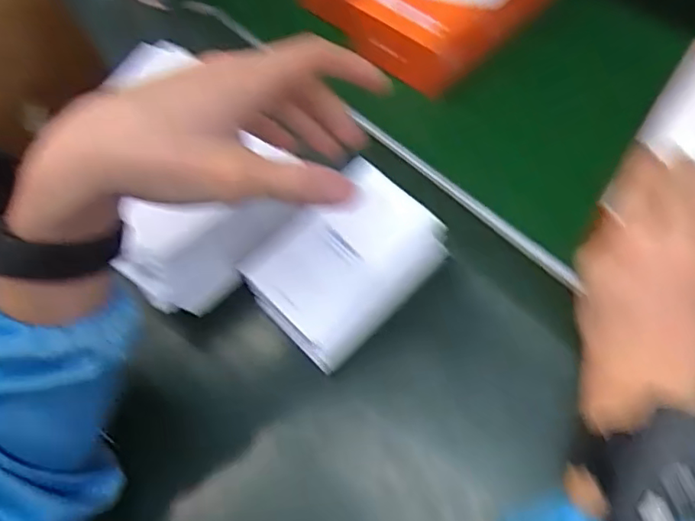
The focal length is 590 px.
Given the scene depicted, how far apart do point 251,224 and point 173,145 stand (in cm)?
18.5

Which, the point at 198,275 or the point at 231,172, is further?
the point at 198,275

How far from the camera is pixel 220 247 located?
1.416ft

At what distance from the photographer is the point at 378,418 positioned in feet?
1.439

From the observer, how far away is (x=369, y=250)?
0.414m

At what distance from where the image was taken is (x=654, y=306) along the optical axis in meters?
0.325

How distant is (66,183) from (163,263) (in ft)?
0.495

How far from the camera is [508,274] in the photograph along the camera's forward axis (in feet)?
1.476

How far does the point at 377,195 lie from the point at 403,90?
341 mm

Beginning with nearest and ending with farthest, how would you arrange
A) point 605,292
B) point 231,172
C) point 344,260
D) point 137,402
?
point 231,172, point 605,292, point 344,260, point 137,402

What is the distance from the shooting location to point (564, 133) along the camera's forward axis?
843 mm

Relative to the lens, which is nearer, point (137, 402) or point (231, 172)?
point (231, 172)

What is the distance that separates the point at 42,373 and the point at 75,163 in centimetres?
11.3

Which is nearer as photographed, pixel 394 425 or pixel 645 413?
pixel 645 413

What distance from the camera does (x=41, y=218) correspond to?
0.270 m

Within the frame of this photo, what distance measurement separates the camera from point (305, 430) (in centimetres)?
44.7

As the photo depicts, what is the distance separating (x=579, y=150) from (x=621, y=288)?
587 millimetres

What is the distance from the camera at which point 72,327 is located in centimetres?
31.0

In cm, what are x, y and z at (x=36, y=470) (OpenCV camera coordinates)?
(-17.3, 11.7, 33.0)

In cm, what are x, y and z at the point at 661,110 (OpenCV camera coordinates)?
(22.5, -10.8, 42.5)

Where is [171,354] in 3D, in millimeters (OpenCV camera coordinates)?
(-136, 72, 458)

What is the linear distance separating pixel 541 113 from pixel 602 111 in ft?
0.272

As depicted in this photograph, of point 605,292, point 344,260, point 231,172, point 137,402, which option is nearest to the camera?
point 231,172
